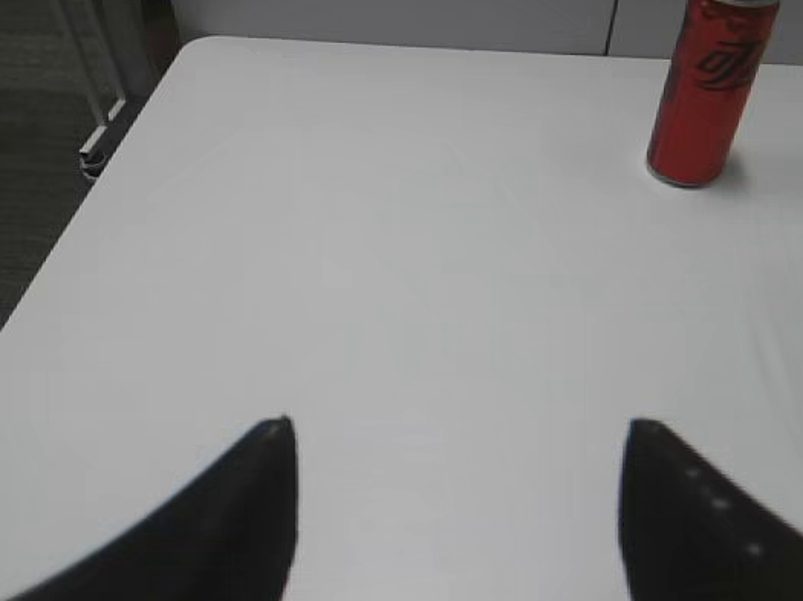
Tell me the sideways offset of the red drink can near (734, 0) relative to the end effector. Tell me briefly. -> 17.2 centimeters to the right or so.
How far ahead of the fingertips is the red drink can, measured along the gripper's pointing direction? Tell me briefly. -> Estimated 38.3 centimeters.
